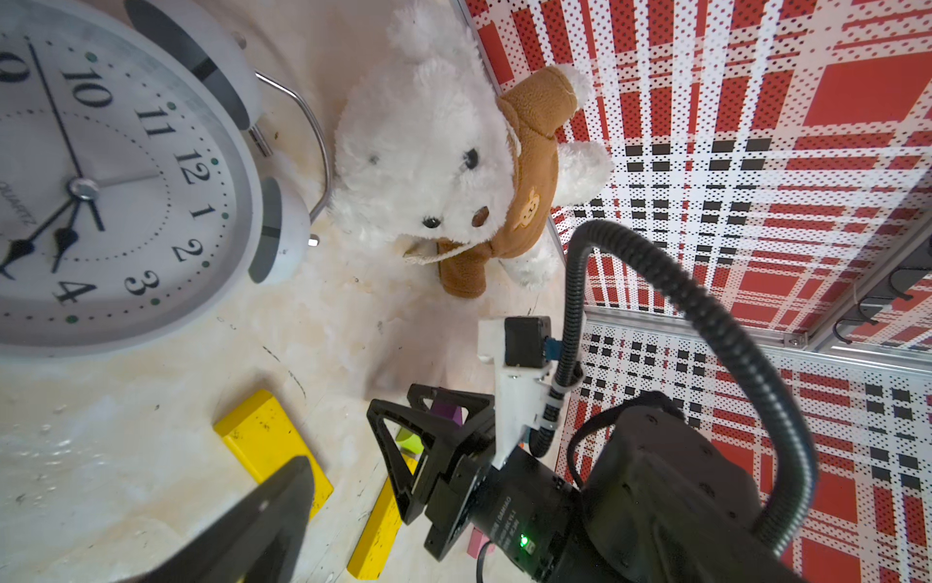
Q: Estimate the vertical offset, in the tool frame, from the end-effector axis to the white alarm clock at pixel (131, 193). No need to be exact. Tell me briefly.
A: Move 0.06 m up.
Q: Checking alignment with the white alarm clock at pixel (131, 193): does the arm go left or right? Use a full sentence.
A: The lateral correction needed for the white alarm clock at pixel (131, 193) is to the left.
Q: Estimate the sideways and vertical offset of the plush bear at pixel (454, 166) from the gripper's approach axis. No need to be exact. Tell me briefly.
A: Shift 0.01 m left and 0.06 m up.
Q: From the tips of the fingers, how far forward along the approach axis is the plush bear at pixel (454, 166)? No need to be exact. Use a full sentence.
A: Ignoring sideways offset, the plush bear at pixel (454, 166) is ahead of the fingertips along the gripper's axis by 0.14 m.
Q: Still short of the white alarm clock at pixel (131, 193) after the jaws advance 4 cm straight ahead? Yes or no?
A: yes
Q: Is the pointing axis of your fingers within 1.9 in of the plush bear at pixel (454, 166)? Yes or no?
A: no
